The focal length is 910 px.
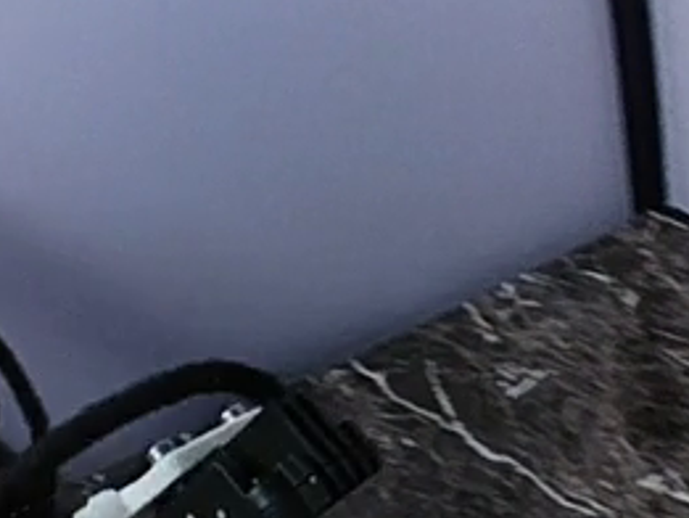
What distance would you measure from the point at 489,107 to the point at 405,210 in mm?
124

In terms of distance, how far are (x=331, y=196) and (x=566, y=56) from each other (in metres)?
0.270

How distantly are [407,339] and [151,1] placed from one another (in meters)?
0.367

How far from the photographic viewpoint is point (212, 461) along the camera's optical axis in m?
0.173

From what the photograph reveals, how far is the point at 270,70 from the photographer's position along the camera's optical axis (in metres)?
0.724

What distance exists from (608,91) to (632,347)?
290mm

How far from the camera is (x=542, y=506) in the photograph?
60.7cm

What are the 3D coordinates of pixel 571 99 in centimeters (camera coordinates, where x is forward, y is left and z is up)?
(86.0, -22.3, 15.7)

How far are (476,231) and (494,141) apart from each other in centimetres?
9.0

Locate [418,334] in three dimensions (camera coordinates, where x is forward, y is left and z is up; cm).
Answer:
(81.3, -6.7, -6.8)

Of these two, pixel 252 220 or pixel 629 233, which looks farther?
pixel 629 233

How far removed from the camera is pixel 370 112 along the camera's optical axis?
2.544ft

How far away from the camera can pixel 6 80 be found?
63.8 centimetres

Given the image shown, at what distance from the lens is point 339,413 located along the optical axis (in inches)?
29.44

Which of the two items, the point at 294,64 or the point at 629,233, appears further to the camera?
the point at 629,233

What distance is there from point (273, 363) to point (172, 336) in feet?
0.343

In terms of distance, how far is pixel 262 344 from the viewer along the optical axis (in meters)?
0.829

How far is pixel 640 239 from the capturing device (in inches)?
33.64

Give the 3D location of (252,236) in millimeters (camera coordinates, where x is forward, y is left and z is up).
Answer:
(774, 79, 19)

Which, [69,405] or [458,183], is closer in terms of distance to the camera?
[69,405]

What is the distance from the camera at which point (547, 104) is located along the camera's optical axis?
852mm
